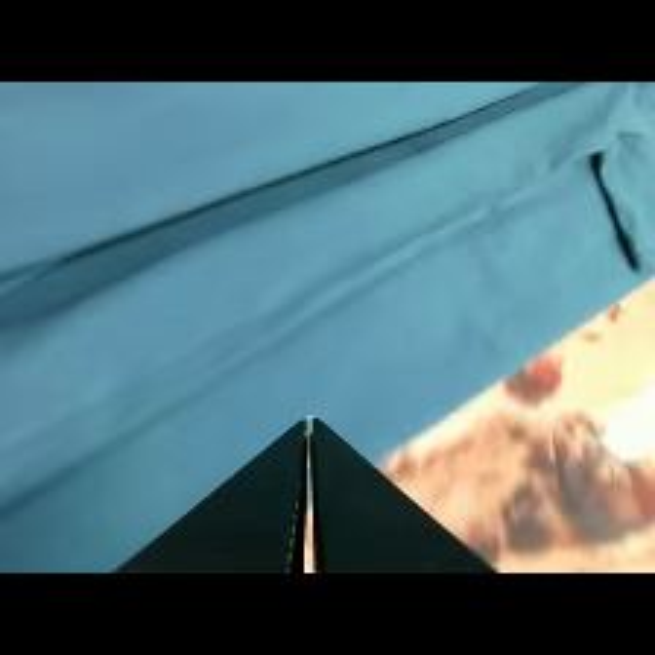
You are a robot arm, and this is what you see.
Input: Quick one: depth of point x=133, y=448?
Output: 0.267 m
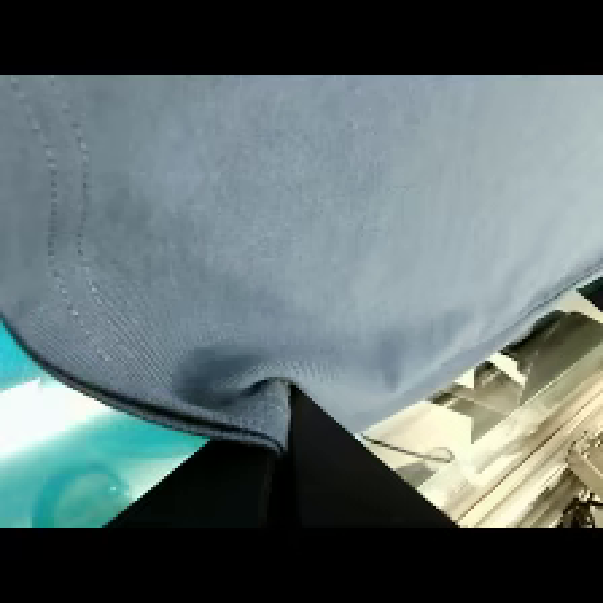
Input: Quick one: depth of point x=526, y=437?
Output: 0.455 m
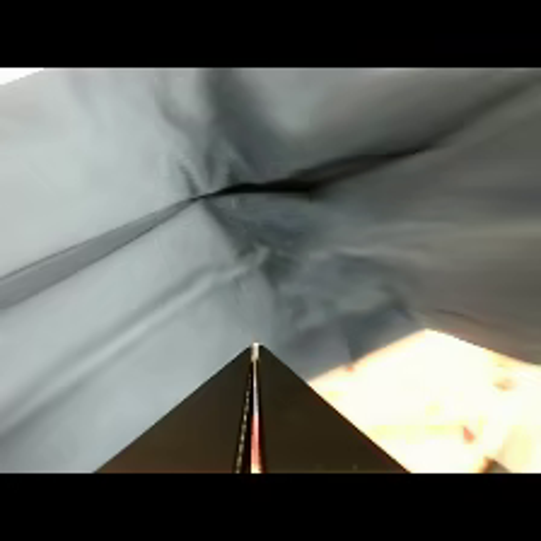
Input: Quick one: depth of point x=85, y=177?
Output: 0.270 m
